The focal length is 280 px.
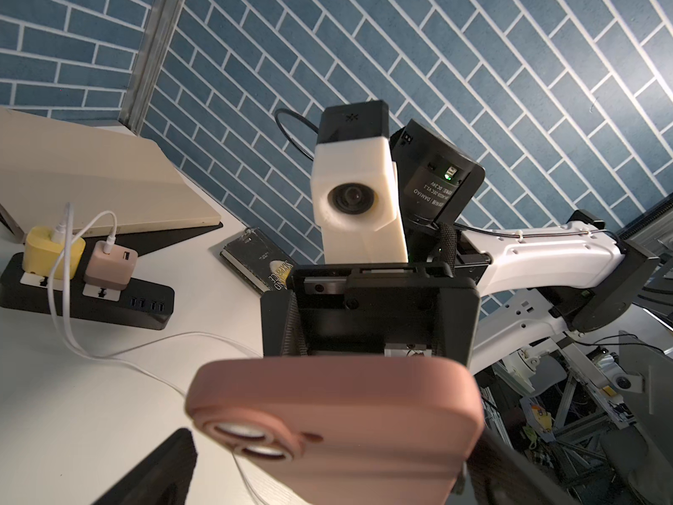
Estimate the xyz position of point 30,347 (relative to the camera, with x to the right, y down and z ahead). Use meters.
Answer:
(-0.303, 0.087, 0.266)

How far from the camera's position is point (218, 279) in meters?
0.490

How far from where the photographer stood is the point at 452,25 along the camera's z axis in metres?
0.540

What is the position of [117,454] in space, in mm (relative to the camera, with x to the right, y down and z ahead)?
(-208, 180, 252)

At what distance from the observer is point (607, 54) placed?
53.0cm

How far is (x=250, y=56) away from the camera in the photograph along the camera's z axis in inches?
23.60

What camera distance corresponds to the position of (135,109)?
0.648 metres

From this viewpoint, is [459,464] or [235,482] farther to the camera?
[235,482]

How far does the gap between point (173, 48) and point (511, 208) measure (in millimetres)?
793

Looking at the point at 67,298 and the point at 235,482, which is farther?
the point at 235,482

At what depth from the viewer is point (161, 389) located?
316 mm

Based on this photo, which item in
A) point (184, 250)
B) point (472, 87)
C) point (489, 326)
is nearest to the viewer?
point (489, 326)

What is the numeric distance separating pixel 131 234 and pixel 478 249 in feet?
1.585

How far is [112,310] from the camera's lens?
317 mm

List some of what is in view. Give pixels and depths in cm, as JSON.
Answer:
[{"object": "black power strip", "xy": [85, 302], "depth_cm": 30.3}]

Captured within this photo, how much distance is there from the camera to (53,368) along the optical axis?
26.7cm

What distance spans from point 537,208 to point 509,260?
46.8 centimetres

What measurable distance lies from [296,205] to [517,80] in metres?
0.501
